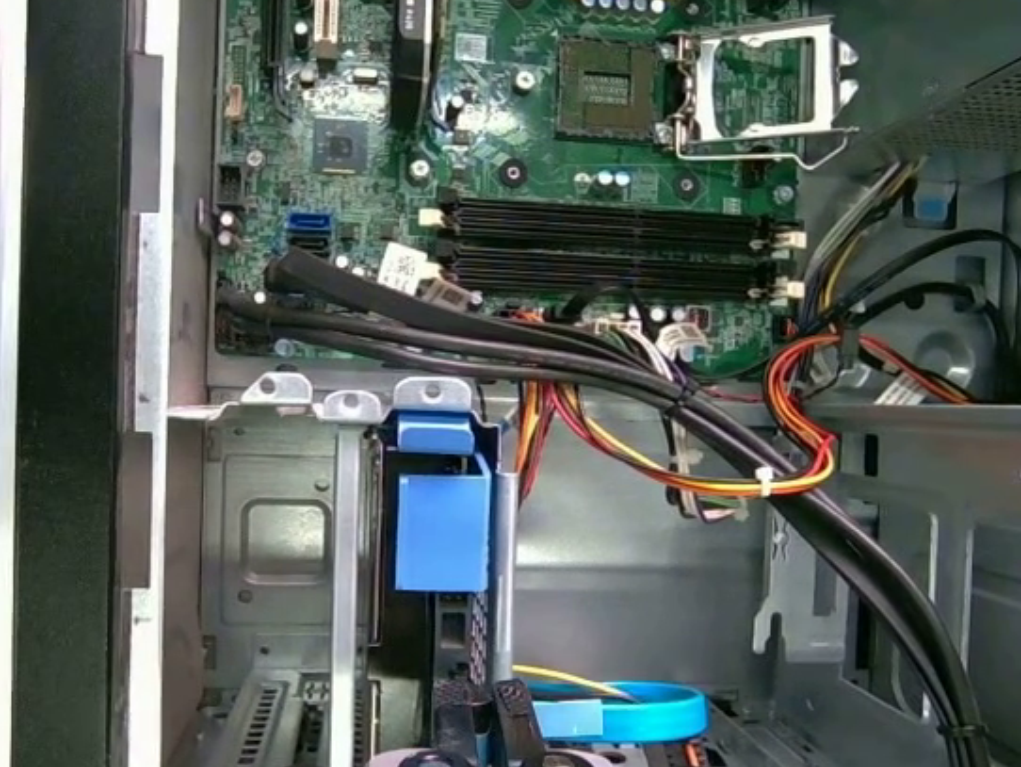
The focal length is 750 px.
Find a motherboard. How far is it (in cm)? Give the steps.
Pixel: (447, 127)
Edges: (219, 144), (794, 168)
Size in pixels = √((794 − 219)² + (168 − 144)²) = 576 px
Actual size ≈ 24.2 cm
Distance from the camera = focal length × actual size / size in pixels = 750 × 24.2 / 576 = 31.5 cm
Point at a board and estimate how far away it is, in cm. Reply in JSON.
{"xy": [505, 40], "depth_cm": 30.7}
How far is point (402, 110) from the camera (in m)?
0.266
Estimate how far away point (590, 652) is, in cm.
33.4
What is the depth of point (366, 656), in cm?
17.1
